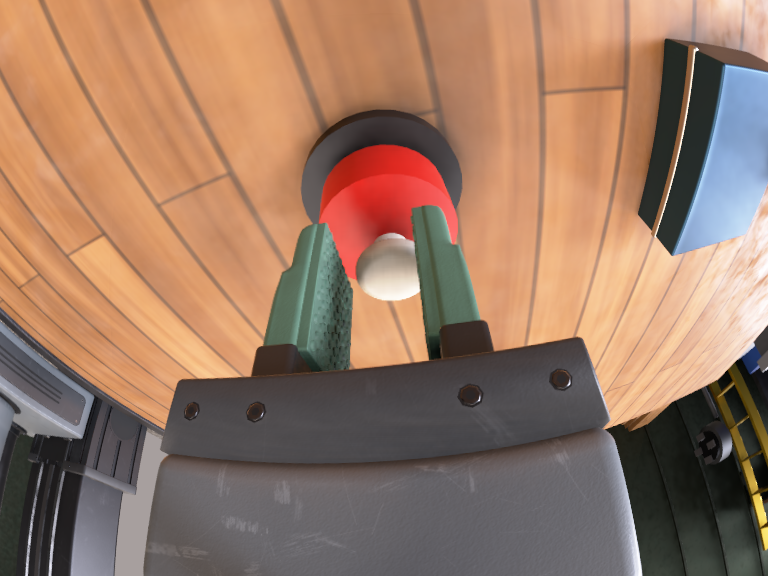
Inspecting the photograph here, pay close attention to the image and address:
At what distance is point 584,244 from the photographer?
243 mm

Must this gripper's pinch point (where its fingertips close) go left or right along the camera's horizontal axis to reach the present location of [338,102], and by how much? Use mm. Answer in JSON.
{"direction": "left", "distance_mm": 21}

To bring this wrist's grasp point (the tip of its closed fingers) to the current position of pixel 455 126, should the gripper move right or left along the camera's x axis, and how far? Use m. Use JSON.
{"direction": "right", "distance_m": 0.040}

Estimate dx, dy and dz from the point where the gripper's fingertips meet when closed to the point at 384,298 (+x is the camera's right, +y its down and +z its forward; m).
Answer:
(0.002, 0.017, 0.021)

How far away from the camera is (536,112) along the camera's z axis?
0.166 m

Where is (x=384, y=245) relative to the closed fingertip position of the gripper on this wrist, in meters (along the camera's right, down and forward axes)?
(0.002, -0.004, 0.003)

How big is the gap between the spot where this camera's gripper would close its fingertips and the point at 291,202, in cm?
9.6

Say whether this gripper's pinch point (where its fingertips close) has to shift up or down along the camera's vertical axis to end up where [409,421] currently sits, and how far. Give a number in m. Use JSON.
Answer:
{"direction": "down", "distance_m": 0.037}

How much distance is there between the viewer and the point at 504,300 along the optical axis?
286 mm

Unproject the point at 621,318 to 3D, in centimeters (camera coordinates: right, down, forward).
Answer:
(26.7, 3.4, 33.0)

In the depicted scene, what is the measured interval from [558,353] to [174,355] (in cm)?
36.0

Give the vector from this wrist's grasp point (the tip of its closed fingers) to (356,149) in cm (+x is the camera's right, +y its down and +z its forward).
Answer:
(-1.2, -5.7, 3.6)

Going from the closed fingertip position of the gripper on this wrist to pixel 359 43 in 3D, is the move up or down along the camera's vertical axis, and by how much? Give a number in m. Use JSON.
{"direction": "up", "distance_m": 0.102}

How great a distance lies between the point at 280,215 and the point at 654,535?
3985 millimetres

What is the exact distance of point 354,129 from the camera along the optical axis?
0.159 metres

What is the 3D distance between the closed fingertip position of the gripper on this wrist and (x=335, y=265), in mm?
18

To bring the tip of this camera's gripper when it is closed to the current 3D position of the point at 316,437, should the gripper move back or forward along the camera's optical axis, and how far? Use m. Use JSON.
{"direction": "back", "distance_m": 0.070}

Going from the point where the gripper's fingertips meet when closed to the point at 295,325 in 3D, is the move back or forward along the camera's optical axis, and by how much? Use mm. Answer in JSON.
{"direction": "back", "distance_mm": 42}

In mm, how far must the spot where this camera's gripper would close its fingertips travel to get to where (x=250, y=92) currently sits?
109

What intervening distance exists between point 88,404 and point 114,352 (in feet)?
0.728
